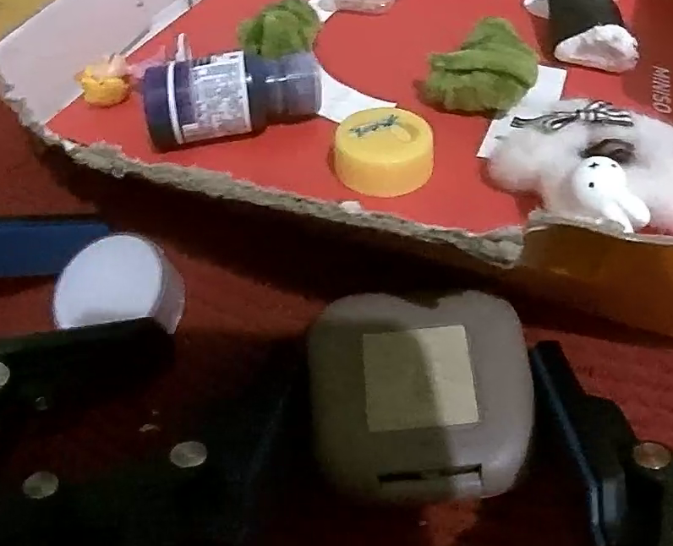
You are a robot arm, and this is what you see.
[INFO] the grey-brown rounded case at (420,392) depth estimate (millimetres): 94
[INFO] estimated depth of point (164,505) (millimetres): 68
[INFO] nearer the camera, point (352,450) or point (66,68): point (352,450)
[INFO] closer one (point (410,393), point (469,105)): point (410,393)
